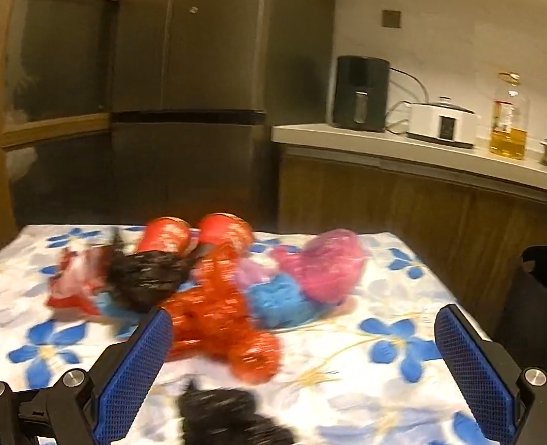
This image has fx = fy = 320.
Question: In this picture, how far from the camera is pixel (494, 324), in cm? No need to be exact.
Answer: 85cm

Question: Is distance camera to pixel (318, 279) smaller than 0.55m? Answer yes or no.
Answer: yes

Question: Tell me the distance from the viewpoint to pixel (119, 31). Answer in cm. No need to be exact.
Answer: 101cm

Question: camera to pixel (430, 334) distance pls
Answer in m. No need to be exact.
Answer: 0.31m

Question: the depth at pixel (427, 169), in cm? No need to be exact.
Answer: 82cm

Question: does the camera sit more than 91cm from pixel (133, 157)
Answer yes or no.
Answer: yes

